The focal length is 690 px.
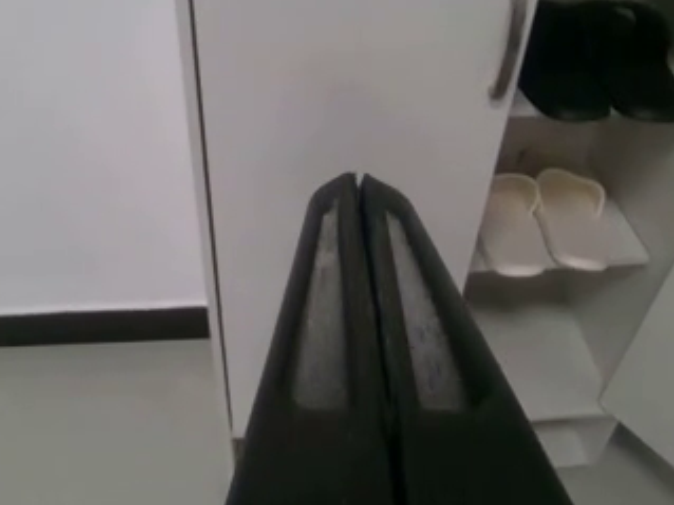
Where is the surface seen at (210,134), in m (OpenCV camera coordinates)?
(-0.089, -0.083, 0.477)

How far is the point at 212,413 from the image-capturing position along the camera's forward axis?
94.1 centimetres

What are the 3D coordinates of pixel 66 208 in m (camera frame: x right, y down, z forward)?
(-0.333, -0.055, 0.831)

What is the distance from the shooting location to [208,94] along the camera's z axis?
45.5 cm

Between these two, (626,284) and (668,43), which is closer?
(668,43)

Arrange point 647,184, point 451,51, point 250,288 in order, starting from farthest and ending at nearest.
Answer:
point 647,184
point 250,288
point 451,51

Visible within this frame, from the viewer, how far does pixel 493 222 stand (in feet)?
2.430

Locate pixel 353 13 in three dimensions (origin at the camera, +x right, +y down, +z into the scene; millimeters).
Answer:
(10, -151, 434)

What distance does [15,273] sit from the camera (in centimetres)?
89.5

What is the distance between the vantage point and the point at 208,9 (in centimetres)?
41.4

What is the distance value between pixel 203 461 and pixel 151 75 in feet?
1.619

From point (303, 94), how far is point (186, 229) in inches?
17.46

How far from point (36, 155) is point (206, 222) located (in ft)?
1.159

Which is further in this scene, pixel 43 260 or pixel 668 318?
pixel 43 260

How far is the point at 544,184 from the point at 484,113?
0.293 m

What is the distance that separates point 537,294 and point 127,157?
561mm

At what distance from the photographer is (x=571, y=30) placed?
0.640 metres

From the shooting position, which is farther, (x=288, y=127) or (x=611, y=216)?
(x=611, y=216)

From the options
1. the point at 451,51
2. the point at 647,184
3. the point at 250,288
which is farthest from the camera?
the point at 647,184

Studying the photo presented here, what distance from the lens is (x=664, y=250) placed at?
714 mm

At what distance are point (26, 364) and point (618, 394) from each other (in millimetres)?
776

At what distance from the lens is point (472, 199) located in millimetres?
565

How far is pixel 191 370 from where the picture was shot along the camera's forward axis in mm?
982
